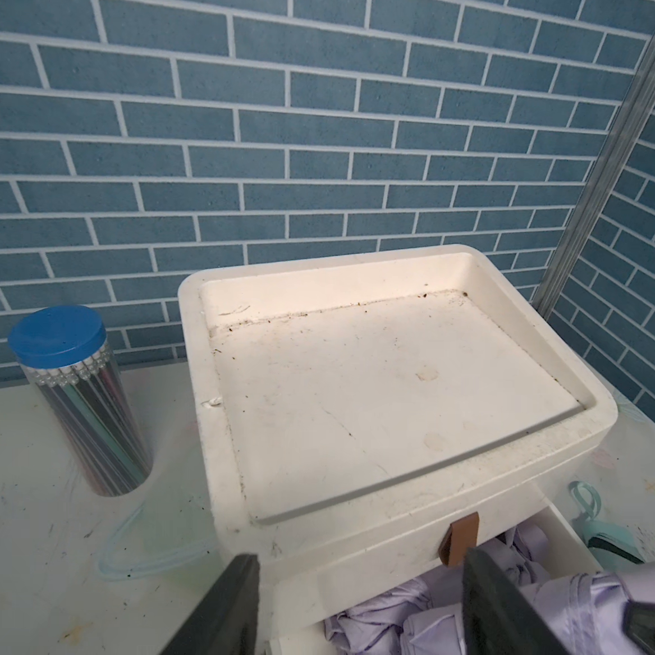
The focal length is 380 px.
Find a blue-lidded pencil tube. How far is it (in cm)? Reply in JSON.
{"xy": [58, 342], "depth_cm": 31.7}
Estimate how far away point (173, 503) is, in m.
0.432
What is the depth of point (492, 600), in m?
0.074
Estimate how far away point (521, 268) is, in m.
0.776
